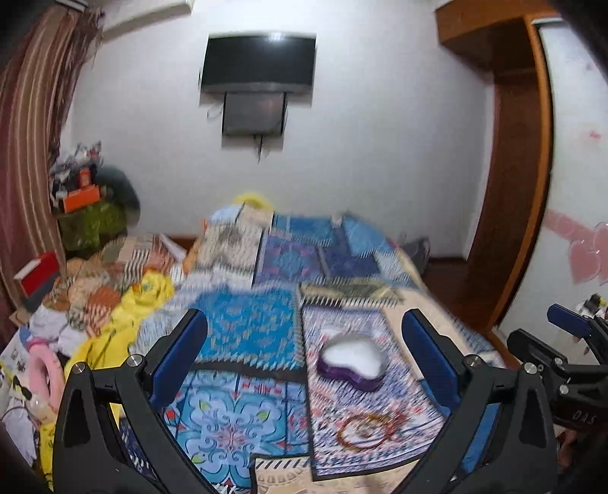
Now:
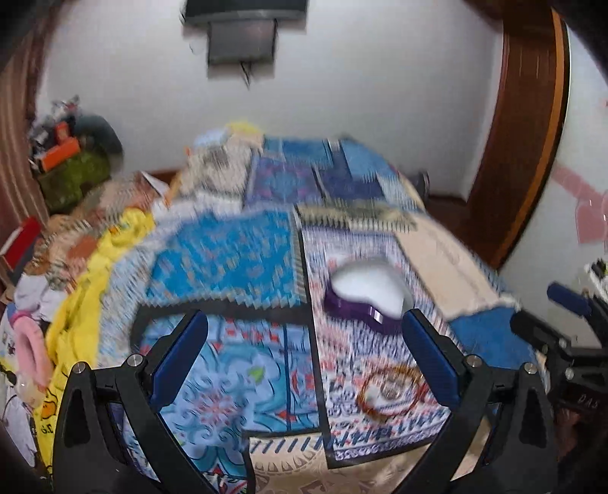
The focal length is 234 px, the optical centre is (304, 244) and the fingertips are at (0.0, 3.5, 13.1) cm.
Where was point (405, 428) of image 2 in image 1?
[373, 457]
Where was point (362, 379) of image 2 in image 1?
[342, 422]
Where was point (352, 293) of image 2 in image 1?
[338, 361]
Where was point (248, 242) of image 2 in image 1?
[259, 317]
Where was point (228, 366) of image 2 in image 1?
[243, 409]
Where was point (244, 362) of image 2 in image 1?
[254, 407]
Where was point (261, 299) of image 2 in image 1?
[269, 363]
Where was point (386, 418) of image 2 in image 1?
[359, 450]
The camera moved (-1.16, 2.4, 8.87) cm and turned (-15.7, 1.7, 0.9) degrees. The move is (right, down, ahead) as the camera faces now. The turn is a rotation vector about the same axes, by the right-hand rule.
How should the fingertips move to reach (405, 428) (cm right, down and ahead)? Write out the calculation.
Match in image 1: (373, 457)
Lens distortion: too large to triangulate
Estimated depth ~ 13.9 cm
Right of the camera ~ 8.5 cm
Down from the camera ~ 15.6 cm
Offset = (right, down, depth) - fingertips = (8.5, 15.6, 13.9) - (0.0, 3.5, 13.1) = (8.5, 12.1, 0.8) cm
Would closing now pinch that exact spot? no
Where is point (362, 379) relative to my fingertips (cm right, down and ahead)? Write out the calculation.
Match in image 1: (342, 422)
Lens distortion: too large to triangulate
Estimated depth ~ 18.8 cm
Right of the camera ~ 5.4 cm
Down from the camera ~ 12.6 cm
Offset = (right, down, depth) - fingertips = (5.4, 12.6, 18.8) - (0.0, 3.5, 13.1) = (5.4, 9.1, 5.7) cm
Would closing now pinch that exact spot? no
